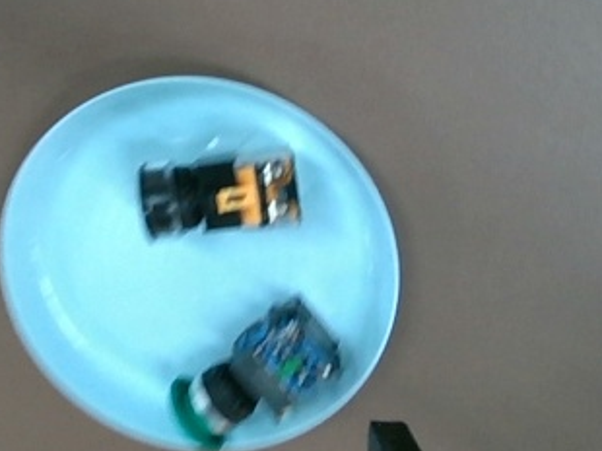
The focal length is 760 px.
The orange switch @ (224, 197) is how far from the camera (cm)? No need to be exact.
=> approx. 31 centimeters
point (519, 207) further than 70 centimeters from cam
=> no
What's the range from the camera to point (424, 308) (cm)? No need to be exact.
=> approx. 36 centimeters
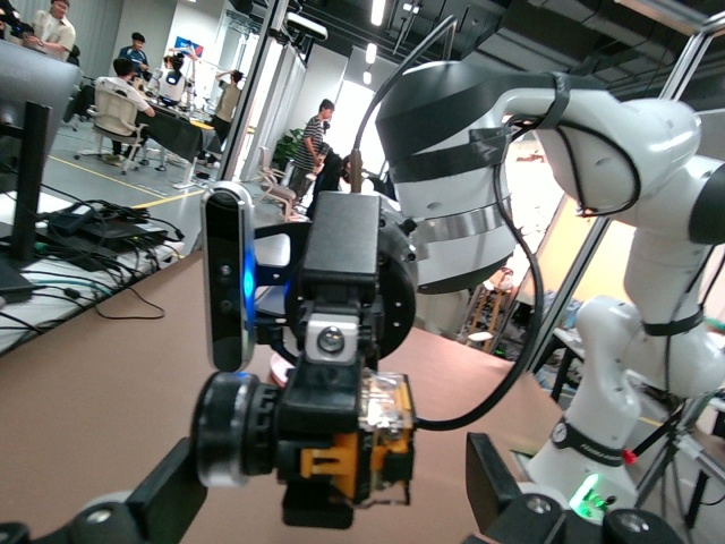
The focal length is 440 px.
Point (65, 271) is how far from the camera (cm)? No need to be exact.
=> approx. 95 centimeters
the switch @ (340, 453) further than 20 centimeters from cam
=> no
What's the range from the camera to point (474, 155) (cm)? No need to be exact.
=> approx. 35 centimeters
